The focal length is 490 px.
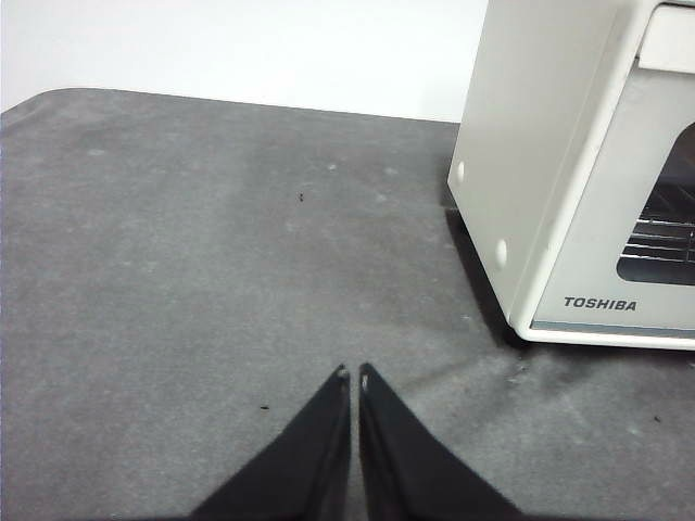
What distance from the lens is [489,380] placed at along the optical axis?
28.7 cm

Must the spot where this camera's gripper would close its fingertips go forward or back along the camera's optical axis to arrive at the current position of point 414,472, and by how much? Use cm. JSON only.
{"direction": "back", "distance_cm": 4.9}

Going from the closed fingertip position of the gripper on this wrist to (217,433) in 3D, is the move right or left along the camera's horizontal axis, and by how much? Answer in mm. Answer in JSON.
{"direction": "left", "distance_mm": 68}

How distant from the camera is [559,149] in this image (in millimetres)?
237

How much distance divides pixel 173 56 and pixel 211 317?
466 mm

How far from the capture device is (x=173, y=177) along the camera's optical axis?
1.527 ft

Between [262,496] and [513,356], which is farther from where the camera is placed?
[513,356]

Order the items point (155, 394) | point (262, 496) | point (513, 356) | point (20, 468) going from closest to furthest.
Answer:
1. point (262, 496)
2. point (20, 468)
3. point (155, 394)
4. point (513, 356)

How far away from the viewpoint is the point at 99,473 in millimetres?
217

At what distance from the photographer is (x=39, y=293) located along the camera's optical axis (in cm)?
31.0

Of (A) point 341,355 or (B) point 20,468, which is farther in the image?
(A) point 341,355

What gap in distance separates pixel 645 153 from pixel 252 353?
0.224 metres

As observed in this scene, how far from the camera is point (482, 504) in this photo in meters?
0.067

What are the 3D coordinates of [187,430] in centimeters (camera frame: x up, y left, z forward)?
(-8.2, 8.1, 23.9)

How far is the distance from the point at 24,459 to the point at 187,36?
1.812ft

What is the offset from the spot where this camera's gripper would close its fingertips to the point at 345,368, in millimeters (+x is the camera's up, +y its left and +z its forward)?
(-32, 7, 160)

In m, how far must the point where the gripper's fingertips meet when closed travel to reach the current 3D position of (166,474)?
0.144

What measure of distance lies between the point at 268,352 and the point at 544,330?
0.523 feet

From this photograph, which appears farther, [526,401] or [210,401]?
[526,401]

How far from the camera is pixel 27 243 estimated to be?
35.3 centimetres

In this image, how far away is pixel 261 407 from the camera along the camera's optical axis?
0.837 ft

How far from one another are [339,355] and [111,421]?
4.82 inches

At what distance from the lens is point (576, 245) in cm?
24.9

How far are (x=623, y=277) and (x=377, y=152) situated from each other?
36.0 cm

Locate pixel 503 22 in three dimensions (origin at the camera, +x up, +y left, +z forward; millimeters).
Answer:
(158, -97, 327)

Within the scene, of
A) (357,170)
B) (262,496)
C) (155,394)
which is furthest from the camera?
(357,170)

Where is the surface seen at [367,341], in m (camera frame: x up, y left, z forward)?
(-0.050, -0.007, 0.305)
